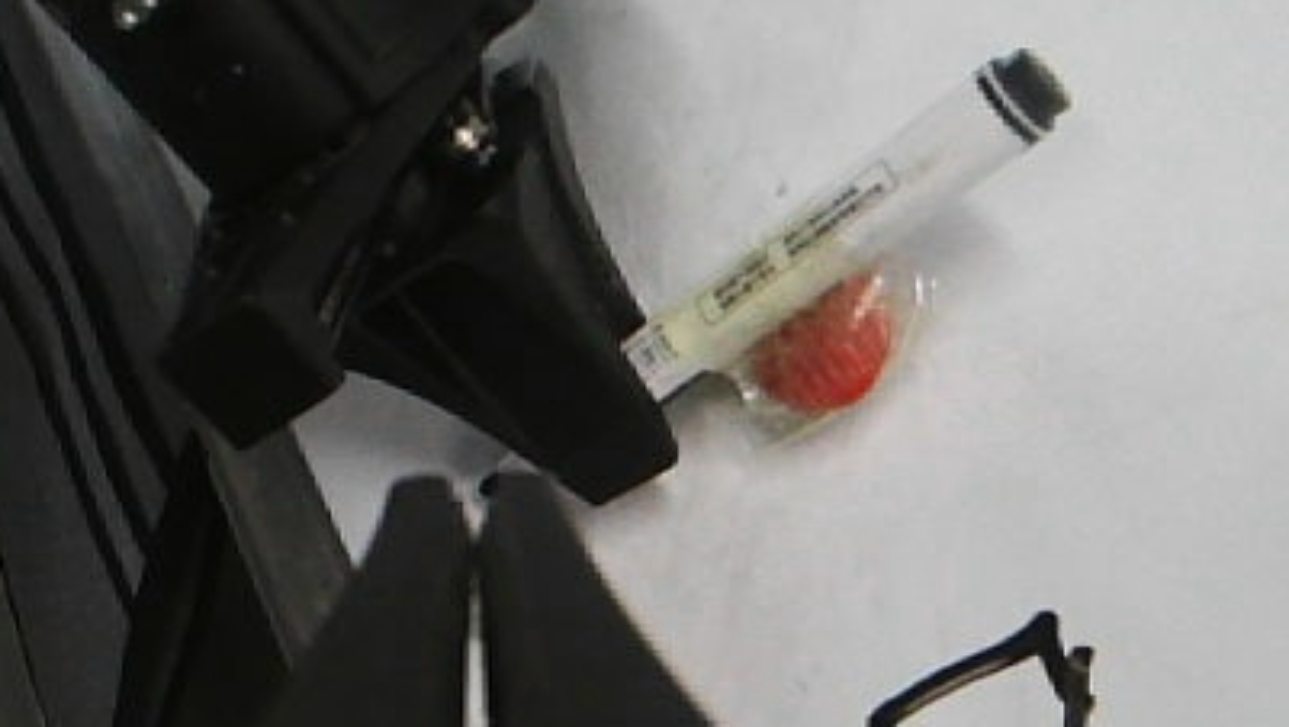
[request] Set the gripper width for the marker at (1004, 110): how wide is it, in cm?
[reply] The marker at (1004, 110) measures 1.4 cm across.
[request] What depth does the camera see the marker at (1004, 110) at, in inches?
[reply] The marker at (1004, 110) has a depth from the camera of 10.5 in.
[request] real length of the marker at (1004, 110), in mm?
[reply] Tip to tip, the marker at (1004, 110) measures about 92 mm.
